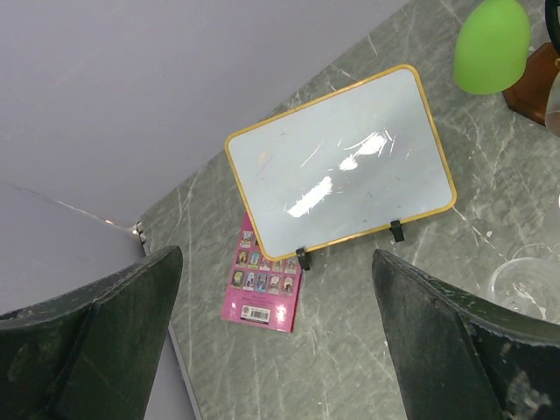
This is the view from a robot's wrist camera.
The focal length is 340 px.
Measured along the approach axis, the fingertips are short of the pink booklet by 7.6 inches.
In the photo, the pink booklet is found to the left of the gripper.
